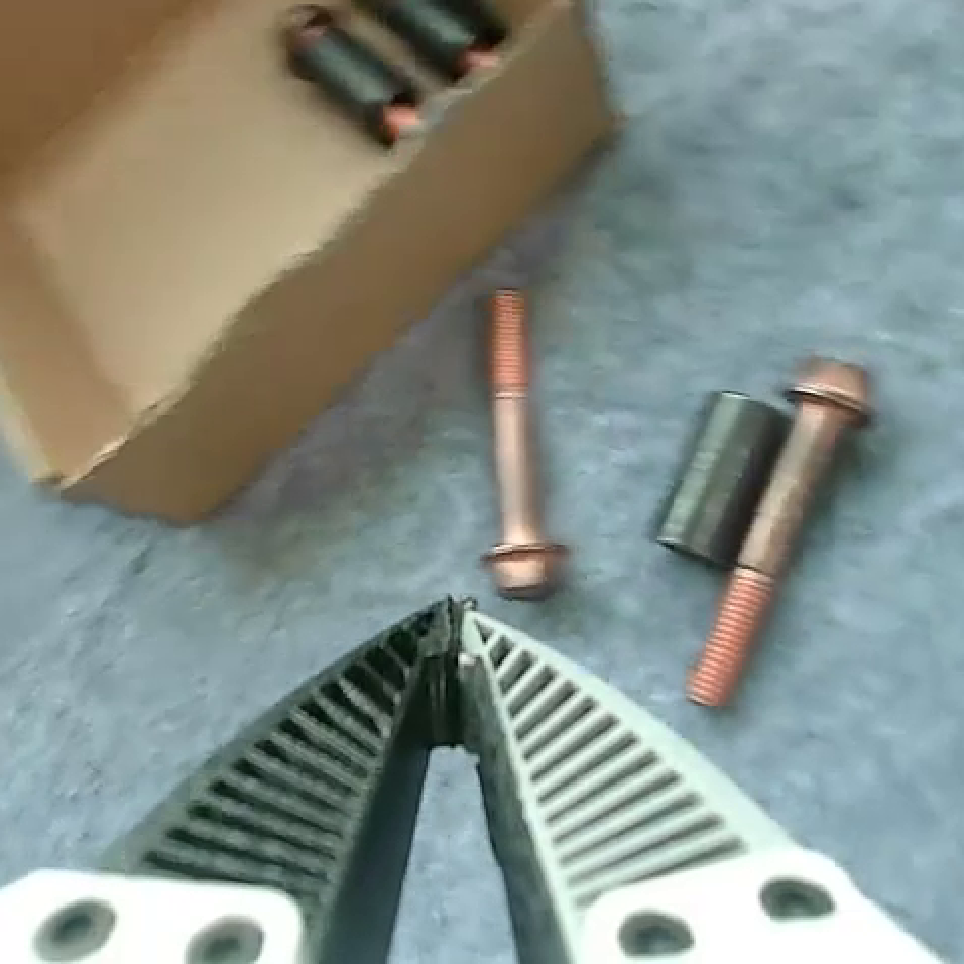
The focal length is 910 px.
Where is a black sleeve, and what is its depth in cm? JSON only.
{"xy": [720, 476], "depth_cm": 18.3}
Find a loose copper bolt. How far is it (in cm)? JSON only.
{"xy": [513, 436], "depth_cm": 20.4}
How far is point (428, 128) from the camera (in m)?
0.182
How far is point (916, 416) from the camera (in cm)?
18.6
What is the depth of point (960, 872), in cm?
16.7
